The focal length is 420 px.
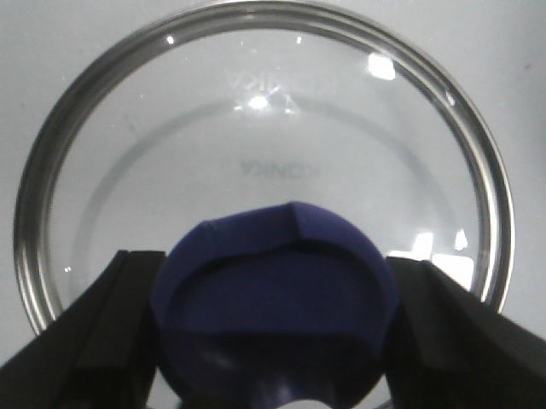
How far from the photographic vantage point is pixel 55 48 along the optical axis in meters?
0.178

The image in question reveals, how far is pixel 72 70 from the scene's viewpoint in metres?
0.178

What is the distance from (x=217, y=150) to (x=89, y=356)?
0.119 m

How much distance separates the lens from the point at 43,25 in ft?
0.580

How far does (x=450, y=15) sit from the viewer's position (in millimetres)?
182

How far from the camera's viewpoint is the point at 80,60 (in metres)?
0.178

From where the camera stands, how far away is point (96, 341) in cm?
7.6

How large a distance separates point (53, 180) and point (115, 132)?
0.040 meters

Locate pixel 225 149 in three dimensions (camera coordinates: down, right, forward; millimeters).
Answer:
(-16, -21, 183)

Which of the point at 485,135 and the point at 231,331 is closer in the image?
the point at 231,331

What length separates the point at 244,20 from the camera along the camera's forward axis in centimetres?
14.6

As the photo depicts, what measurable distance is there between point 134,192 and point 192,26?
0.248 feet

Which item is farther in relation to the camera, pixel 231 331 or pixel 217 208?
pixel 217 208

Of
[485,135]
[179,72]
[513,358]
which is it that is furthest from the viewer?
[179,72]

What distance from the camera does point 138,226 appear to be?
184mm

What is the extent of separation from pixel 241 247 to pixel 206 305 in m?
0.014

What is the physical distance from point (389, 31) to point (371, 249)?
9.7 cm

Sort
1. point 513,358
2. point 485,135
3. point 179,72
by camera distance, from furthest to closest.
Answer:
point 179,72, point 485,135, point 513,358

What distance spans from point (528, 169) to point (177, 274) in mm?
170

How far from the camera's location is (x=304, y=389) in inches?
3.37

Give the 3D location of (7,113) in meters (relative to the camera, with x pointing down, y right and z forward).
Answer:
(-0.030, -0.113, 0.178)

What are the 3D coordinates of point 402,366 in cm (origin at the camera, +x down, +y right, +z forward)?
(3.6, 2.6, 8.5)

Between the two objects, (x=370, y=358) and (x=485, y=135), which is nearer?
(x=370, y=358)
